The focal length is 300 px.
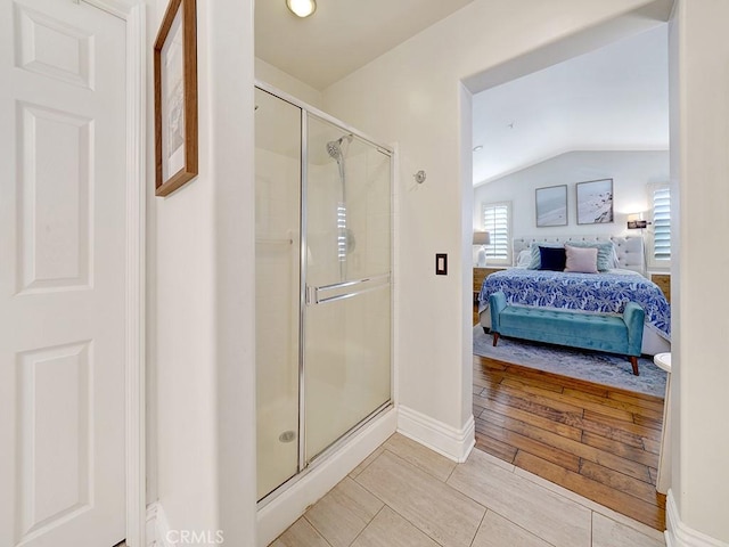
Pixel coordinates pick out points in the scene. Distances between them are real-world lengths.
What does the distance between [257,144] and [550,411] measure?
251cm

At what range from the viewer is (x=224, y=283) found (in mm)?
764

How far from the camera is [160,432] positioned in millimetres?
1152

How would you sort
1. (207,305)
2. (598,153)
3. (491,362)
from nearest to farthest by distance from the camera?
(207,305) < (491,362) < (598,153)

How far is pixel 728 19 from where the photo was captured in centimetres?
95

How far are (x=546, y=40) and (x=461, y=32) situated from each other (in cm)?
46

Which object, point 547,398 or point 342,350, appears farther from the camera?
point 547,398

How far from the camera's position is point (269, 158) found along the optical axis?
1.55 metres

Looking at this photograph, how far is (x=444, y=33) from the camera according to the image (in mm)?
1636

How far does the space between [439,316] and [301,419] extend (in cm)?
91

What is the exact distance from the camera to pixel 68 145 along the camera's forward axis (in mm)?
1007

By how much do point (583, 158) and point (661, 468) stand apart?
540 cm

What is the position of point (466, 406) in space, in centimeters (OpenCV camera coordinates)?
(58, 76, 169)

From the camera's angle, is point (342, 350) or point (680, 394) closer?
point (680, 394)

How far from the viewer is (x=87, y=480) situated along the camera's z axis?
1059 mm

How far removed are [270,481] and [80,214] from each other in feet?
4.14

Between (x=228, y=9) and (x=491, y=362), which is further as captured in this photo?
(x=491, y=362)

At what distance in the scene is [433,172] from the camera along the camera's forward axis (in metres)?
1.71

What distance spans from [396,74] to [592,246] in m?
4.27

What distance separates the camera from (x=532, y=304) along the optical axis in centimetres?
337

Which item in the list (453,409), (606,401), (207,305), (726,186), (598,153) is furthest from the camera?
(598,153)

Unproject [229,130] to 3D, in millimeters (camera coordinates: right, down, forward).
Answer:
(-346, -367, 762)

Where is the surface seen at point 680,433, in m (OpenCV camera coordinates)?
(1.11, 0.56, 1.04)
